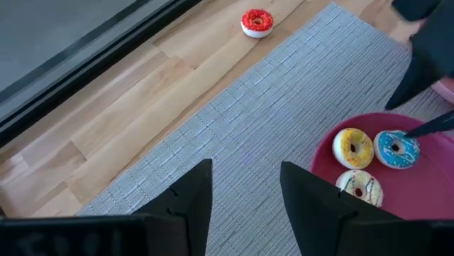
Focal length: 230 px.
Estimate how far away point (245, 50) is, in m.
0.35
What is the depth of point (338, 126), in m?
0.27
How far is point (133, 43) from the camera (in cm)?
35.6
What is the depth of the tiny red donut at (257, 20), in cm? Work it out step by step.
True span ~ 4.7 cm
Opposite edges: (242, 20), (273, 20)
Span in pixels = 273 - 242 = 31 px
Depth = focal length * true span / span in pixels = 230 * 4.7 / 31 = 34.9 cm
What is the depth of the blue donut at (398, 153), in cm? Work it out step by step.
True span ~ 4.9 cm
Opposite edges: (374, 149), (419, 149)
Span in pixels = 419 - 374 = 45 px
Depth = focal length * true span / span in pixels = 230 * 4.9 / 45 = 25.0 cm
